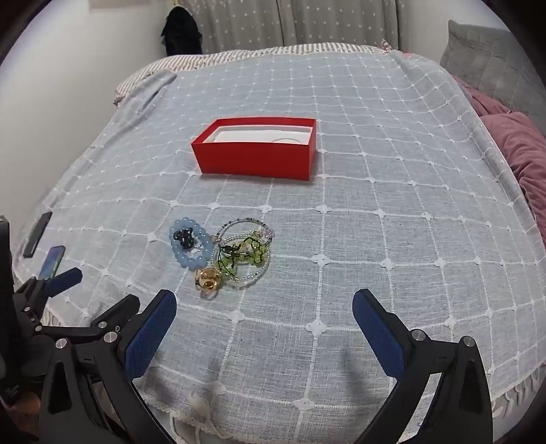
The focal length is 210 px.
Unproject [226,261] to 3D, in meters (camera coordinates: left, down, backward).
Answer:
(0.043, 0.032, -0.217)

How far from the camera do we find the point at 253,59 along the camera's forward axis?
26.15 inches

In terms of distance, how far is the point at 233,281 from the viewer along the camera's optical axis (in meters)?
0.202

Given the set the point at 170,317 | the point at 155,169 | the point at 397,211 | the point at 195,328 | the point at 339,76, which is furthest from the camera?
the point at 339,76

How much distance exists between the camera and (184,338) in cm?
16.6

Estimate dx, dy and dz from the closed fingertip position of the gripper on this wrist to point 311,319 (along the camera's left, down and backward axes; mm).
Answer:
(-37, 39, -37)

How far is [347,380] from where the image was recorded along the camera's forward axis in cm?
13.0

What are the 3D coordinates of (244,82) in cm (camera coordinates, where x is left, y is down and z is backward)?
(8.6, -55.5, -64.2)

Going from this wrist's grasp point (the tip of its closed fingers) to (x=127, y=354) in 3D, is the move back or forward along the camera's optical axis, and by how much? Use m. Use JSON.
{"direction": "back", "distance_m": 0.072}

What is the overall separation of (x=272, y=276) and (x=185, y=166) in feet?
0.864

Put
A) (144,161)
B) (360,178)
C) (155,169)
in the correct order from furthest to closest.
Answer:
(144,161) > (155,169) > (360,178)

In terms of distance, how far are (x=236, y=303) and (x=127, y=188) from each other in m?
0.336

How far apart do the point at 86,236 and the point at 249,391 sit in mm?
372

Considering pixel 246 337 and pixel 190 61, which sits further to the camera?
pixel 190 61

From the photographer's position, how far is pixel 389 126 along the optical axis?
36.9 cm

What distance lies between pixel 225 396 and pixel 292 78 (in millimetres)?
815

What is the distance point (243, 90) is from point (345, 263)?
2.251ft

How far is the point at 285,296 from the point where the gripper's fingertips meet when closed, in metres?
0.061

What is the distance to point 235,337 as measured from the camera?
6.48 inches

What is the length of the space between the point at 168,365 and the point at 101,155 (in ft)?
2.311

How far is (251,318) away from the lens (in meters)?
0.173

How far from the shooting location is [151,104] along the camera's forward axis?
66.0 cm

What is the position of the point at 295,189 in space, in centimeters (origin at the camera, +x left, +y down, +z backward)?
(-3.7, -5.6, -27.2)

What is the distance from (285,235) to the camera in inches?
9.01

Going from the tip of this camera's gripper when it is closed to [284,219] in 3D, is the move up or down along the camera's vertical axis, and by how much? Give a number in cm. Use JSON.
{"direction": "up", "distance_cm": 5.0}

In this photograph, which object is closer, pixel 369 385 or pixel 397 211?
pixel 369 385
